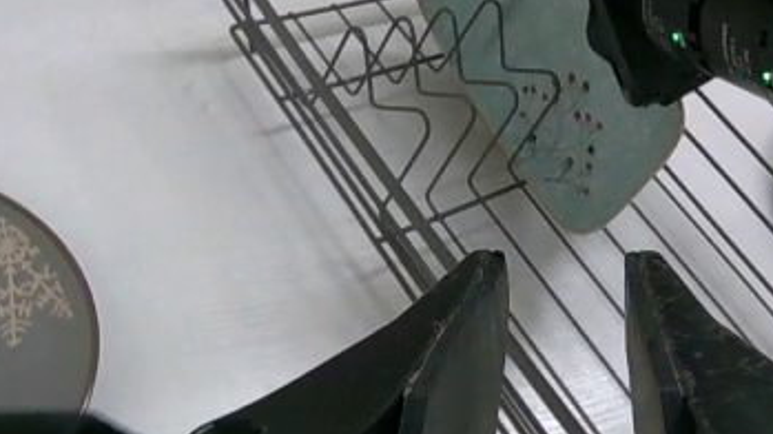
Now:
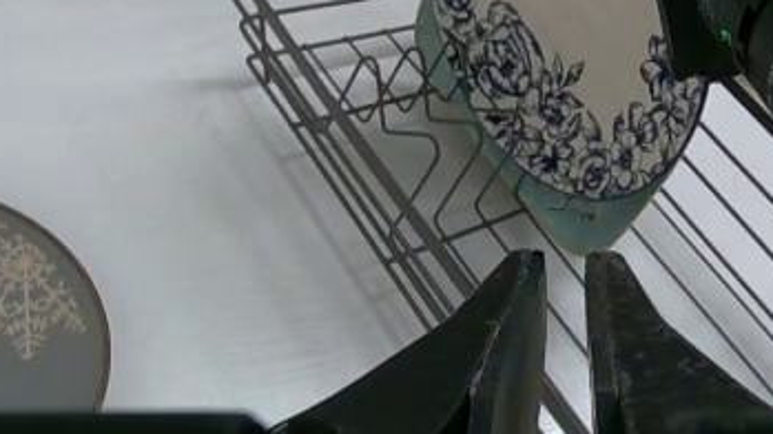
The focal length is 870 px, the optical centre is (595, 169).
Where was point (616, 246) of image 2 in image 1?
[613, 221]
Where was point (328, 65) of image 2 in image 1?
[315, 34]
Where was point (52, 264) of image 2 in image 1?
[36, 247]
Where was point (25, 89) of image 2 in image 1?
[3, 64]
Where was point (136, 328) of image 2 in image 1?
[123, 312]
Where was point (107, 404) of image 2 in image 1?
[95, 390]
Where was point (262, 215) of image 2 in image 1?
[251, 193]
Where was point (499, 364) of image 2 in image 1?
on the gripper
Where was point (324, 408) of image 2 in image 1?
on the gripper
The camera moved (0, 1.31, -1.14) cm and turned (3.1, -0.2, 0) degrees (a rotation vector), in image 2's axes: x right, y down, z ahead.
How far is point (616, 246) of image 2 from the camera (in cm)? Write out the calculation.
Match in image 1: (613, 221)
Lens distortion: small
Without the rotation = (613, 221) rotated by (-3.1, 0.2, 0) degrees = (616, 268)
Disparity in y = 268 − 246 = 22 px
Pixels from centre = 268 − 169 = 99 px
Depth = (focal length × move down − pixels from centre × move ahead) ÷ disparity = (870 × 1.31 − 99 × (-1.14)) ÷ 22 = (1139.7 − (-112.86)) ÷ 22 = 1252.56 ÷ 22 = 56.9 cm
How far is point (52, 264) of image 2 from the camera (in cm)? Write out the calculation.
Match in image 1: (36, 247)
Lens distortion: too large to triangulate
Estimated depth ≈ 41.0 cm
